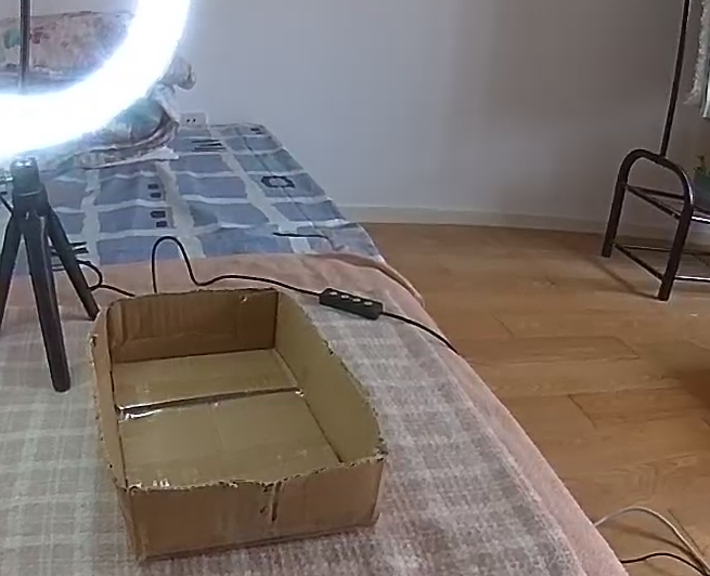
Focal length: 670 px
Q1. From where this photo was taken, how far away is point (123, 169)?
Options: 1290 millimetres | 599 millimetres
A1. 1290 millimetres

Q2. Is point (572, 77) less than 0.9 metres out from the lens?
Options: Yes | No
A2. No

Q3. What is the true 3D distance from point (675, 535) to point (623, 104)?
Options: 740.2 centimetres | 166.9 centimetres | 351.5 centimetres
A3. 166.9 centimetres

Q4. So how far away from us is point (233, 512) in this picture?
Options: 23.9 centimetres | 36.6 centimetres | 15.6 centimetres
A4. 36.6 centimetres

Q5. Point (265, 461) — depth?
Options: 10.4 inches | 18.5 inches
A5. 18.5 inches

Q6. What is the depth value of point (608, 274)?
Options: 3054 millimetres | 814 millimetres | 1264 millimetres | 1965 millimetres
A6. 1965 millimetres

